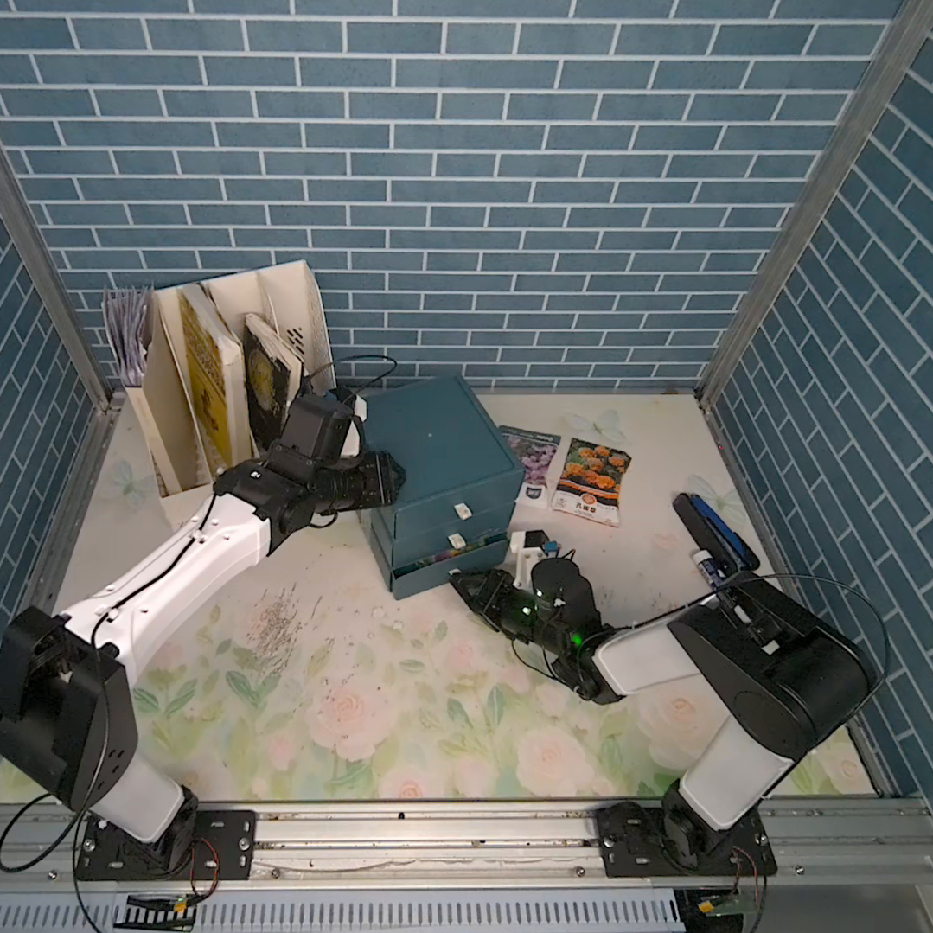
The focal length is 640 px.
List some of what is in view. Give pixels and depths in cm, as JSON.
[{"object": "orange flower seed bag", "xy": [591, 483], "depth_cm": 109.6}, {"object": "purple flower seed bag", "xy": [539, 450], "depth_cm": 113.6}, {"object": "white file organizer rack", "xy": [226, 354], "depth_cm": 92.3}, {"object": "purple striped folder", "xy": [130, 309], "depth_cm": 92.7}, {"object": "black stapler", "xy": [692, 517], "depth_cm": 102.6}, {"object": "yellow cover book", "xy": [215, 355], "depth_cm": 91.1}]
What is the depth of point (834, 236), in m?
0.942
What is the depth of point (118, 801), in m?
0.546
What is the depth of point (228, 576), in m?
0.555
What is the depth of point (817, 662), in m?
0.493
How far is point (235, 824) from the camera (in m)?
0.763
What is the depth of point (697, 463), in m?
1.147
